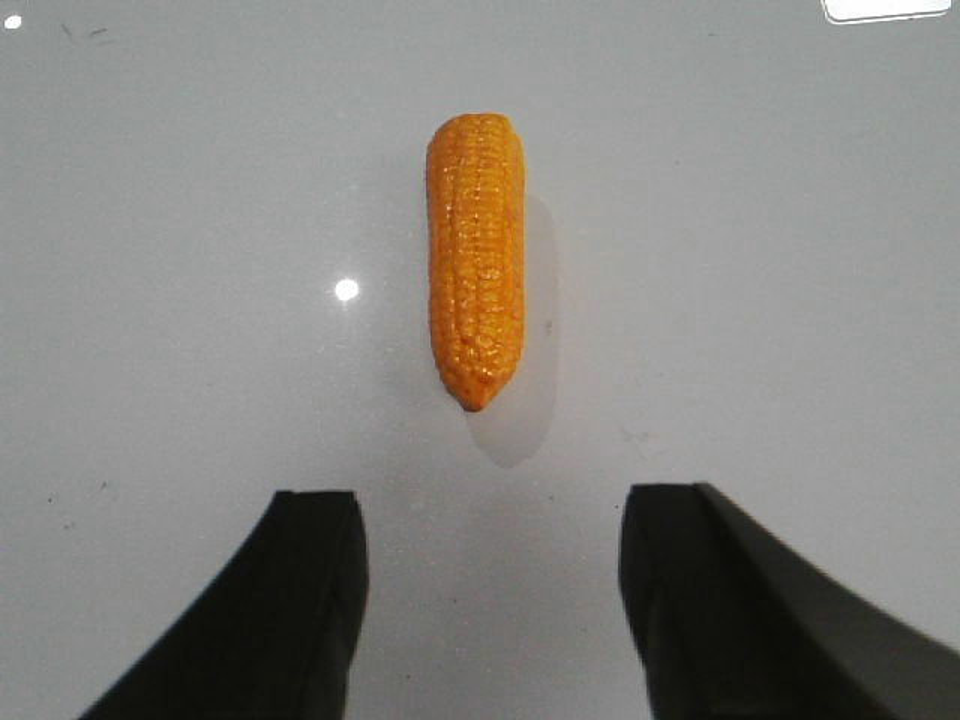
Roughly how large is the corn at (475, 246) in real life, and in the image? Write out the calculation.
Real span: about 12.9 cm
Edges: (475, 114), (475, 410)
Span in pixels = 410 - 114 = 296 px
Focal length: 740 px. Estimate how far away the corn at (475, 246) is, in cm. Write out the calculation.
Distance from the camera = focal length * real span / span in pixels = 740 * 12.9 / 296 = 32.2 cm
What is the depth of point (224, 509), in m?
0.305
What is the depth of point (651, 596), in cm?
9.6
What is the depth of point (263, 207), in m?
0.369
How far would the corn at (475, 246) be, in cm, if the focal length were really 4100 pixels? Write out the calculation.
Distance from the camera = focal length * real span / span in pixels = 4100 * 12.9 / 296 = 178.7 cm
